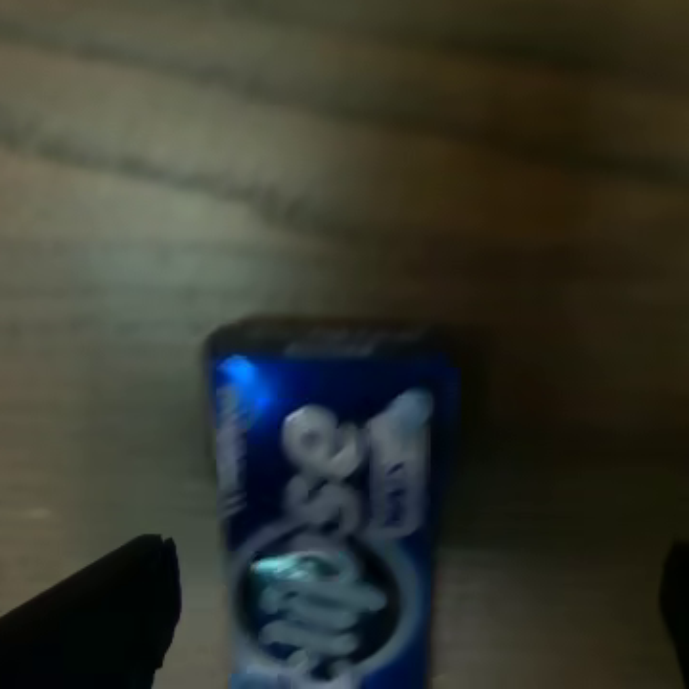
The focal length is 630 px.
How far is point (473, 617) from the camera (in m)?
0.128
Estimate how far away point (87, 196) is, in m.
0.106
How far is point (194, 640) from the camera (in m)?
0.126
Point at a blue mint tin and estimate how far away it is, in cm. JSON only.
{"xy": [335, 391], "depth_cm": 9.4}
